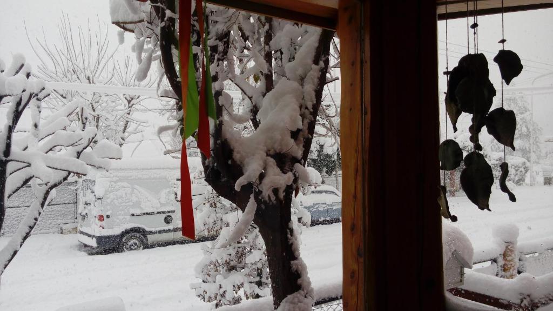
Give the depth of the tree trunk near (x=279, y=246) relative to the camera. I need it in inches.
131
